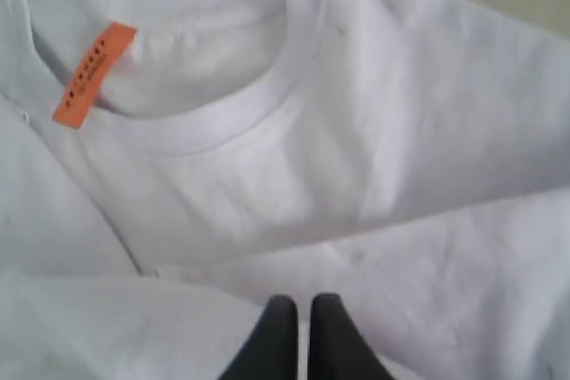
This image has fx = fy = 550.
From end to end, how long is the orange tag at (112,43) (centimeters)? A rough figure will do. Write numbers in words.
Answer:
five centimetres
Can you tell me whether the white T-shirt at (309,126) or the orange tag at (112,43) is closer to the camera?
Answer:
the white T-shirt
